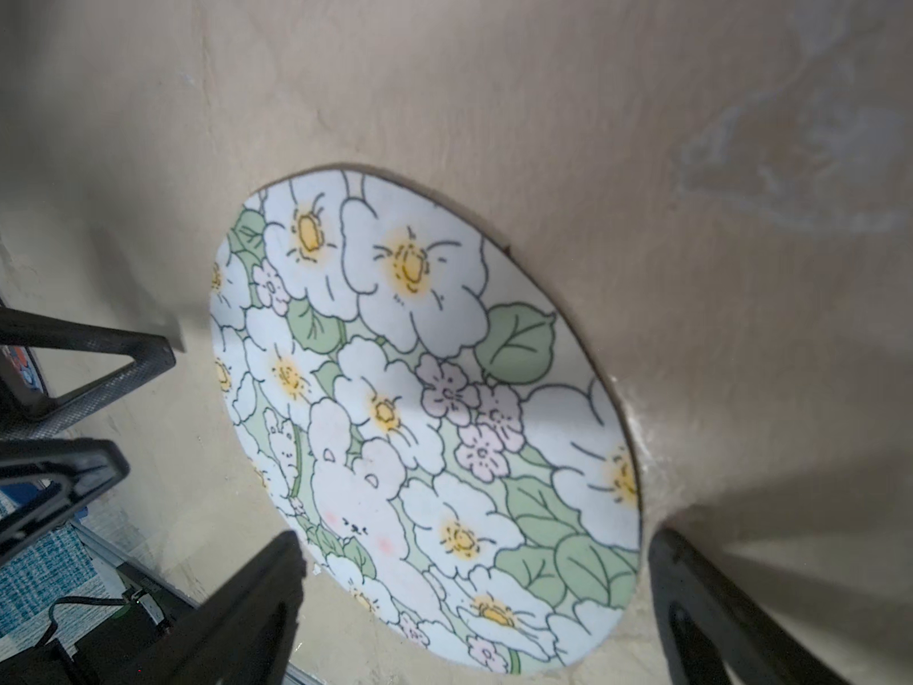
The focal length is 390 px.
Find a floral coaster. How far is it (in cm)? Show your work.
Pixel: (421, 410)
Edges: (258, 192), (593, 647)
Size in the image = √((593 - 258)² + (647 - 192)²) = 565 px
Actual size ≈ 16.5 cm
Distance = focal length · actual size / size in the image = 390 · 16.5 / 565 = 11.4 cm
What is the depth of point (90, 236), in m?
0.184
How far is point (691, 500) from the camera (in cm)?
8.6
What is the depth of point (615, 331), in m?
0.081
